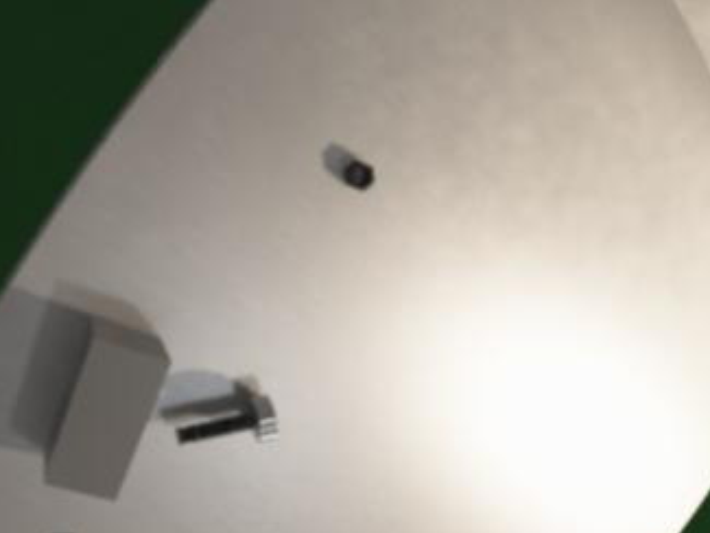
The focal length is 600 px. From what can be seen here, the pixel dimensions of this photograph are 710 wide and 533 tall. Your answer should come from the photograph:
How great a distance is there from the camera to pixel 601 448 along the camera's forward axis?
561 mm

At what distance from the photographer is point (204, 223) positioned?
332 millimetres

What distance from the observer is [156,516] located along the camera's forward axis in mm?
361

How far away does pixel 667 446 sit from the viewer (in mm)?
627

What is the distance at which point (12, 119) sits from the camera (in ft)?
2.77

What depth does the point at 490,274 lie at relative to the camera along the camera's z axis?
1.424ft

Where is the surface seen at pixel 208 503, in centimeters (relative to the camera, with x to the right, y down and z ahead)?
(-9.6, 16.1, 37.6)

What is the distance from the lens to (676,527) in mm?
713

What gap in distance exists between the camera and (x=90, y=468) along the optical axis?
0.29 m
